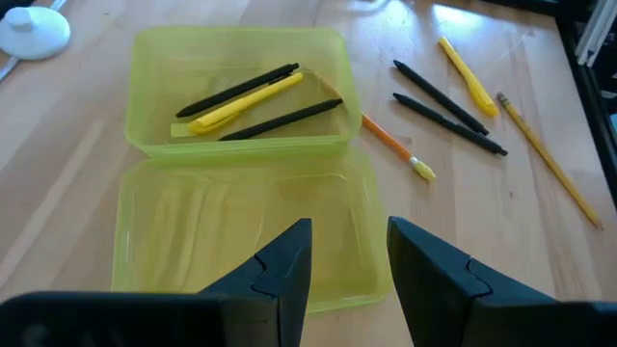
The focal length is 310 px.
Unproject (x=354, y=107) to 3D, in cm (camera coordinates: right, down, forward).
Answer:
(4.7, -7.6, 34.2)

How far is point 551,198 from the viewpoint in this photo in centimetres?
34.3

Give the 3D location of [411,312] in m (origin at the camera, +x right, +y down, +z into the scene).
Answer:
(0.027, 0.036, 0.083)

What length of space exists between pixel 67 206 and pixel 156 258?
95mm

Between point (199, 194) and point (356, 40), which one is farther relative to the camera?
point (356, 40)

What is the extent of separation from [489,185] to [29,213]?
0.444m

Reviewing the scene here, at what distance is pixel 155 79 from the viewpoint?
342mm

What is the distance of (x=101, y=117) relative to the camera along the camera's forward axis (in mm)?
319

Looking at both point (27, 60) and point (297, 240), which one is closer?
point (297, 240)

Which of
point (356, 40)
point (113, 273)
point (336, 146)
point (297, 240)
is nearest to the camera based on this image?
point (297, 240)

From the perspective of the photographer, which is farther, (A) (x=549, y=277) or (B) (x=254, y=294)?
(A) (x=549, y=277)

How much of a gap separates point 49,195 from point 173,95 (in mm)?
148

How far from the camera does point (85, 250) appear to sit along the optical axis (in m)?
0.257

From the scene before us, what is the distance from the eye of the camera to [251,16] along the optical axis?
42.1 cm

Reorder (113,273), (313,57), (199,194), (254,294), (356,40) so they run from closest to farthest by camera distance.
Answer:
1. (254,294)
2. (113,273)
3. (199,194)
4. (313,57)
5. (356,40)

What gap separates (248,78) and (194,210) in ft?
0.558

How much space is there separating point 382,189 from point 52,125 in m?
0.337

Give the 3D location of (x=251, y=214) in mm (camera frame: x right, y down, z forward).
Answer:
(-56, 35, 290)

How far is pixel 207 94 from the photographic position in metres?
0.348

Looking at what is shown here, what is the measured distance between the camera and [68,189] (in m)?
0.279

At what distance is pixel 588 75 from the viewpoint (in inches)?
17.57

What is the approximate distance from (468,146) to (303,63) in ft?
0.714

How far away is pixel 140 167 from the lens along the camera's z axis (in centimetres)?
29.7
